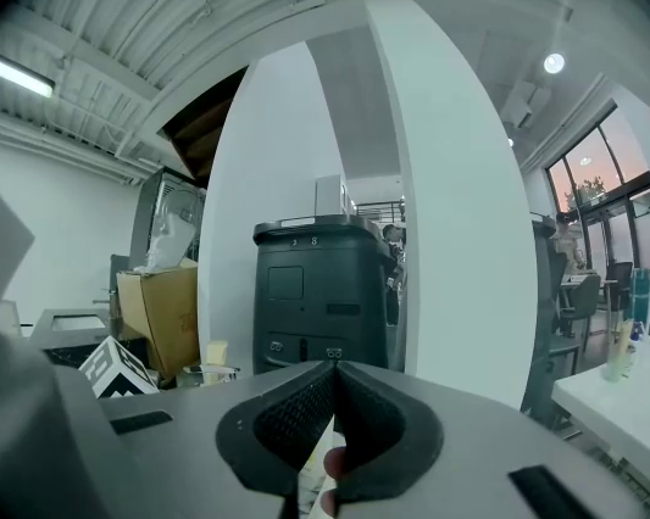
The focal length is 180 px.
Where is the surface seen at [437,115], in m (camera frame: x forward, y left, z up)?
(0.266, -0.207, 0.279)

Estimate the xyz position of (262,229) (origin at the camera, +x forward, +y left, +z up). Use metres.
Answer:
(0.698, 0.241, 0.117)

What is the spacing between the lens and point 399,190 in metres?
5.58

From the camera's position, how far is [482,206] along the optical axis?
229mm

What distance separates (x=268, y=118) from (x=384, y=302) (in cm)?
135.8

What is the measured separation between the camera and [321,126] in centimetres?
212.1

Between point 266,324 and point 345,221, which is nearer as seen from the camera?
point 345,221

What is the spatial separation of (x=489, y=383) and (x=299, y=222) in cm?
64.8

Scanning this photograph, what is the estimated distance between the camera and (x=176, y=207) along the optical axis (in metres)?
1.30

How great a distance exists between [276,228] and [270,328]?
15.13 inches

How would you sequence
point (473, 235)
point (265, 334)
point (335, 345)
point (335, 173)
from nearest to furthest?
point (473, 235) → point (335, 345) → point (265, 334) → point (335, 173)

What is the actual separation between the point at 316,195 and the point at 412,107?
5.478 feet

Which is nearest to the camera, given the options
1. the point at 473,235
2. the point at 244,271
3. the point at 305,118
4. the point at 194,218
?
the point at 473,235

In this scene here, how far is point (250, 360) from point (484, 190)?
1.15m

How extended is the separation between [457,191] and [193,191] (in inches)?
75.72

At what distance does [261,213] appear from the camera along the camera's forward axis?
1.07 metres

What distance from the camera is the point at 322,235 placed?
65.8cm

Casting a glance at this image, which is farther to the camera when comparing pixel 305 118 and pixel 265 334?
pixel 305 118

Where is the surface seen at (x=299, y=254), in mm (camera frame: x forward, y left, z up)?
(677, 94, 21)

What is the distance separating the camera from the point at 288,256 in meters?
0.69

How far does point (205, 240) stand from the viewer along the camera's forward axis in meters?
0.75

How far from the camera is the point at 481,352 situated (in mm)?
205

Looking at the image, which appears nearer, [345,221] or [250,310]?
[345,221]
